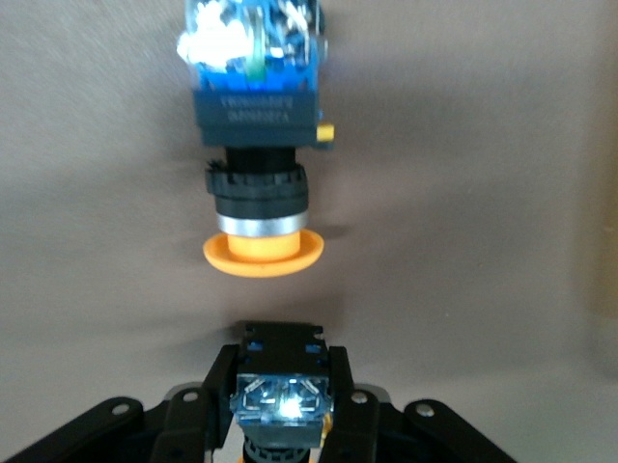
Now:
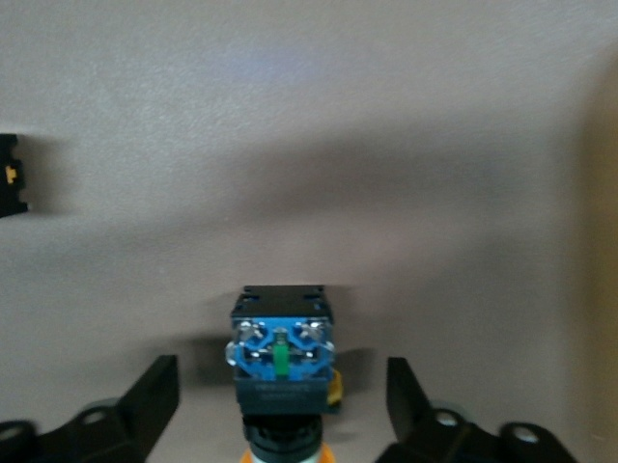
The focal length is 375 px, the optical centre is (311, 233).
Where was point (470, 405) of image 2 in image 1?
[476, 189]
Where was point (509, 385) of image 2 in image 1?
[521, 163]
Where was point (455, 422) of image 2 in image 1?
on the gripper
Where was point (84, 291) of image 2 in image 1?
out of view
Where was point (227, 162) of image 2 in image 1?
out of view
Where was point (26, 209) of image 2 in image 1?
out of view
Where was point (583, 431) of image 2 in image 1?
[592, 221]
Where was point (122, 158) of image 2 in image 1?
out of view
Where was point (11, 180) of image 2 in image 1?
out of view
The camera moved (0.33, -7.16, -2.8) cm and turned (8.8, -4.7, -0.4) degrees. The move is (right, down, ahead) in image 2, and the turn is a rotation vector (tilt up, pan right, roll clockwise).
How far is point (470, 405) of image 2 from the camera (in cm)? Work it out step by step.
Match in image 1: (476, 189)
Lens distortion: small
Corrected for the turn = (476, 189) rotated by (-8.8, 4.7, 0.4) degrees = (513, 248)
Parallax in y = 248 − 405 = -157 px
Pixels from centre = 248 − 233 = 15 px
Depth = (focal length × move down − pixels from centre × move ahead) ÷ parallax = (375 × (-7.16) − 15 × (-2.8)) ÷ (-157) = (-2685 − (-42)) ÷ (-157) = -2643 ÷ (-157) = 16.8 cm
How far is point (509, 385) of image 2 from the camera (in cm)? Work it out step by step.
Match in image 1: (521, 163)
Lens distortion: small
Corrected for the turn = (521, 163) rotated by (-8.8, 4.7, 0.4) degrees = (560, 221)
Parallax in y = 221 − 385 = -164 px
Pixels from centre = 221 − 233 = -12 px
Depth = (focal length × move down − pixels from centre × move ahead) ÷ parallax = (375 × (-7.16) − (-12) × (-2.8)) ÷ (-164) = (-2685 − 33.6) ÷ (-164) = -2718.6 ÷ (-164) = 16.6 cm
